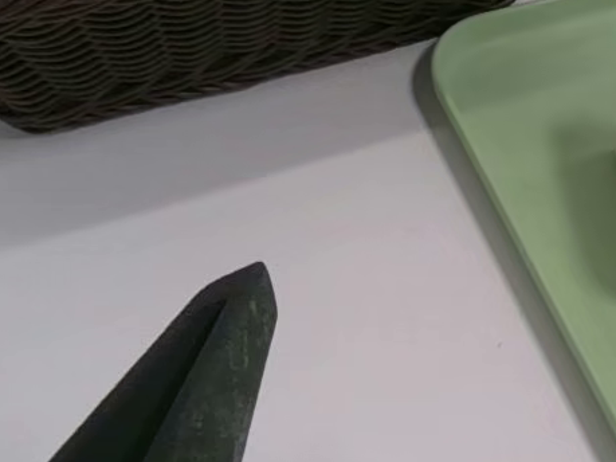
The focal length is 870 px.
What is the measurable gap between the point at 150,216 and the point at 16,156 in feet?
0.205

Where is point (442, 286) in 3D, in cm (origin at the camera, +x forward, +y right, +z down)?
(33.2, 5.2, 2.1)

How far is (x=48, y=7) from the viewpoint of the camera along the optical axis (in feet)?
0.974

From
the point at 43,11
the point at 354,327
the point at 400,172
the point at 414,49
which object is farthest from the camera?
the point at 414,49

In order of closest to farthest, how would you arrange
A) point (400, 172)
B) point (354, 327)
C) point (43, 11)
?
point (43, 11)
point (354, 327)
point (400, 172)

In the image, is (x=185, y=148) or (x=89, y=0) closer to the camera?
(x=89, y=0)

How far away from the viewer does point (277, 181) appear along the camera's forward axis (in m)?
0.368

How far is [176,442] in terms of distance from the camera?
92 mm

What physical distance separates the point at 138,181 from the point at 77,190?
23 mm

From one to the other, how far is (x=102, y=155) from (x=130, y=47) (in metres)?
0.054

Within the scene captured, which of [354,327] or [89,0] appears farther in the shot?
[354,327]

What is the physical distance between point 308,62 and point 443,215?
0.094 m

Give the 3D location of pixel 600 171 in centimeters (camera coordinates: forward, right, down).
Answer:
(35.3, 12.3, -2.6)

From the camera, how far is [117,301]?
0.342 meters

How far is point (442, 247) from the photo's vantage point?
34.3 cm

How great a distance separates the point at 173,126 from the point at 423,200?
0.357 feet

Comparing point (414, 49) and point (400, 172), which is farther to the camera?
point (414, 49)

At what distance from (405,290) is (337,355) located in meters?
0.037

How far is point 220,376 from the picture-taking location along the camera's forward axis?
107 millimetres

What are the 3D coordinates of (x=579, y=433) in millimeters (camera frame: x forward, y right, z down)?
(292, 95, 71)

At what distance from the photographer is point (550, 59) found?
39.1 cm

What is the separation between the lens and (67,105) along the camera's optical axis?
1.232ft

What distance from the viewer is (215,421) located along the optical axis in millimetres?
104
